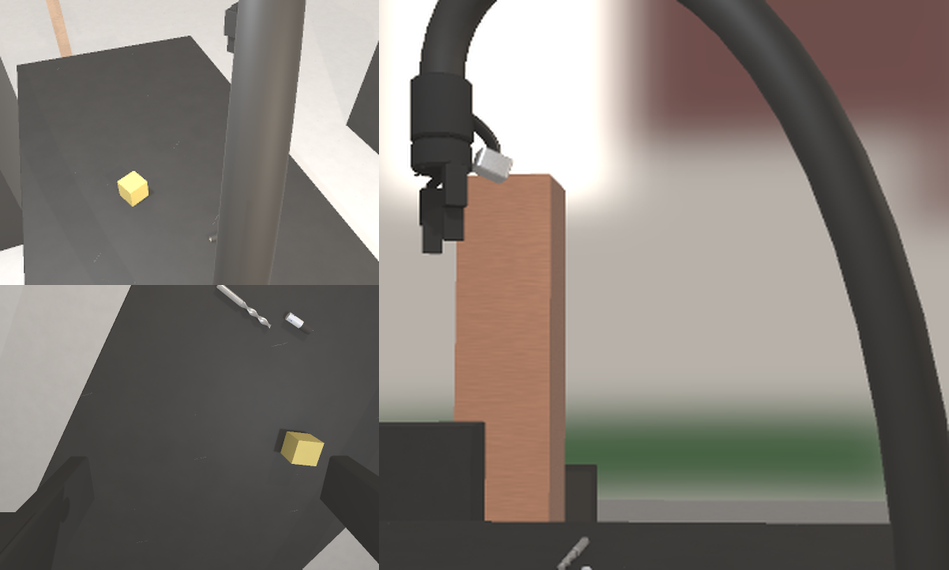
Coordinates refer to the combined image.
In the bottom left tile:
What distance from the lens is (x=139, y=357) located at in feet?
1.166

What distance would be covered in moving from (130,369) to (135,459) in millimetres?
162

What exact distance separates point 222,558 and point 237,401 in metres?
0.352

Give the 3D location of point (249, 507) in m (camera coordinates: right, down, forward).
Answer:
(0.120, 0.160, 0.461)

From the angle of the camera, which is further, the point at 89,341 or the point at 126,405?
the point at 89,341

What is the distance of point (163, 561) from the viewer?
0.499 meters

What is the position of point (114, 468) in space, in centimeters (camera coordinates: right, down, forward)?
(-14.1, 7.6, 41.7)

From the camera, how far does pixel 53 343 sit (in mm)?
1063

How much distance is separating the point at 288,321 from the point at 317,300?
1.94 inches

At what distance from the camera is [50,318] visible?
1027mm

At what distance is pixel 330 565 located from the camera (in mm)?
1632

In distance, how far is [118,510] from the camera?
1.471 feet

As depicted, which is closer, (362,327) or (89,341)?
(362,327)

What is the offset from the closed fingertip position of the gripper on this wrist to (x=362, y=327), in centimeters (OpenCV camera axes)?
(25.7, -17.3, 27.1)

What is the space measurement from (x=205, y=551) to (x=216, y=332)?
440 millimetres

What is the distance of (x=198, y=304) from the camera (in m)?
0.336

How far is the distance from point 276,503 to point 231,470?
0.397ft

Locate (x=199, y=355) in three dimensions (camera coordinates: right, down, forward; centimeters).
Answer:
(1.5, -11.4, 36.0)

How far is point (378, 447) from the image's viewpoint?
43.0cm

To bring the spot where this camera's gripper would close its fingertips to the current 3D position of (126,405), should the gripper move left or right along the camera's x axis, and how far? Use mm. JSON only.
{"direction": "left", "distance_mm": 116}

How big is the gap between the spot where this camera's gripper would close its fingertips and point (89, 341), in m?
1.180

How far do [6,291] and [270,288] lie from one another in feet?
3.998

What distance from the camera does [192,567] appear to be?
1.666 ft
